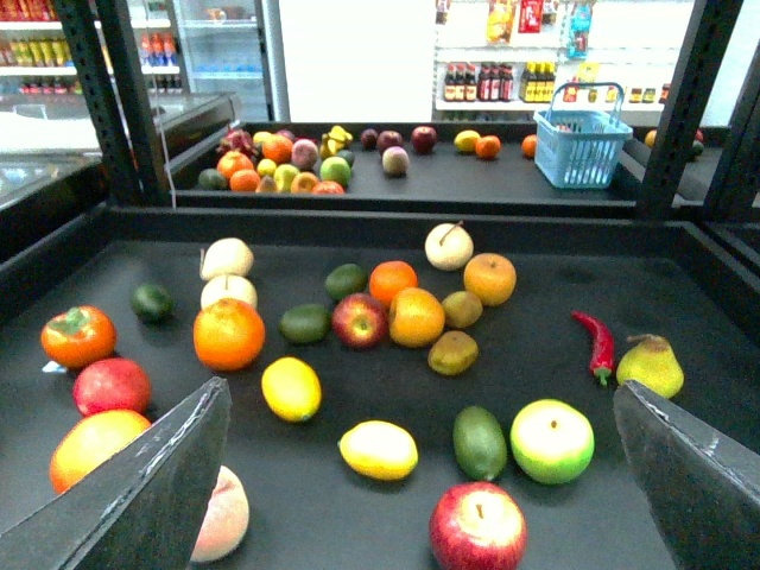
Taking the lemon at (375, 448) as reference, the green apple at (550, 434) appears on the right side in the photo.
In this photo, the way the red apple at (479, 529) must go, left or right, to reach the red chilli is right.
the red chilli is the destination; in depth from the camera, the red apple at (479, 529) goes farther
The green apple at (550, 434) is the target; the vertical direction the red apple at (479, 529) needs to travel in the image is up.
